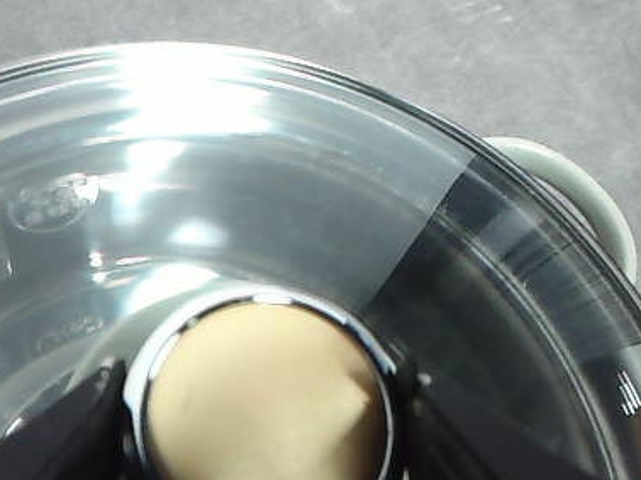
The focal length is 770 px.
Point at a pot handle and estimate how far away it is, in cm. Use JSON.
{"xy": [541, 160], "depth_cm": 24.7}
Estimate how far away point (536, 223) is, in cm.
21.7
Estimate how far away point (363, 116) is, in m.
0.225
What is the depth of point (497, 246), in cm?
21.8
